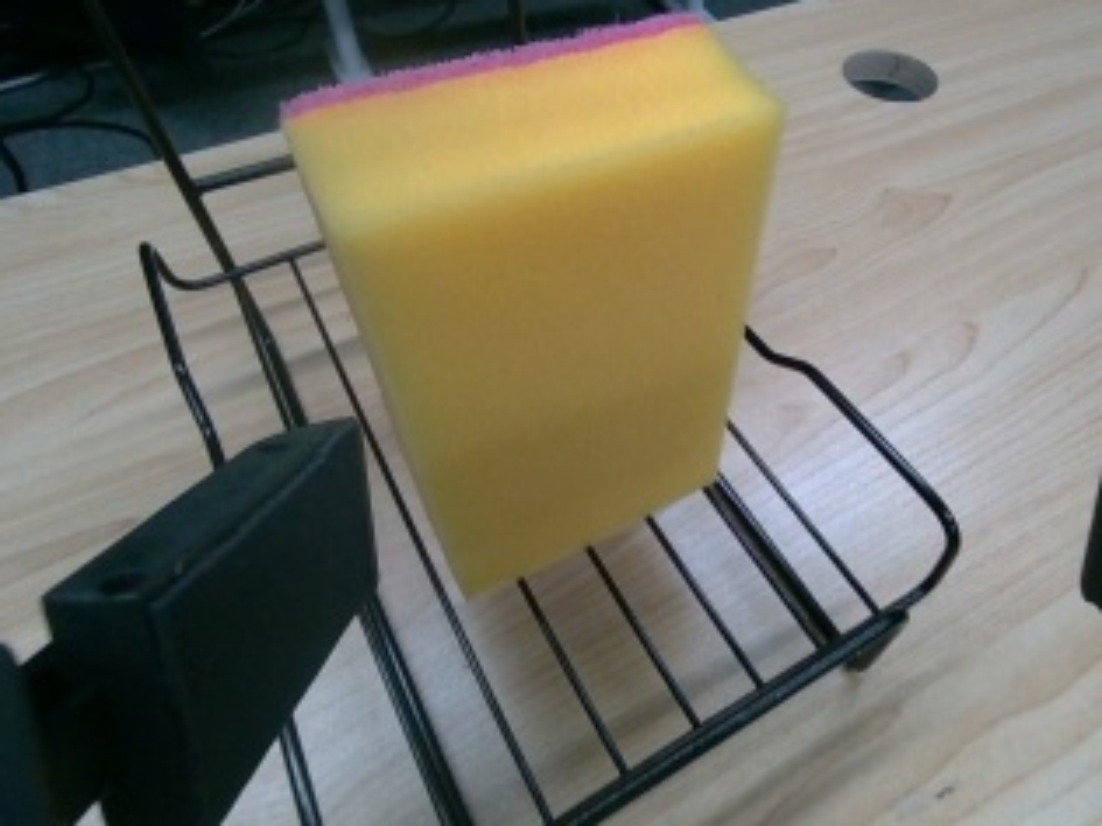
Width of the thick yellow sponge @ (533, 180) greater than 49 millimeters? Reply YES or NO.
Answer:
YES
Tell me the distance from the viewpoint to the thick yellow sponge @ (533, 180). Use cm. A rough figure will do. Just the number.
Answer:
10
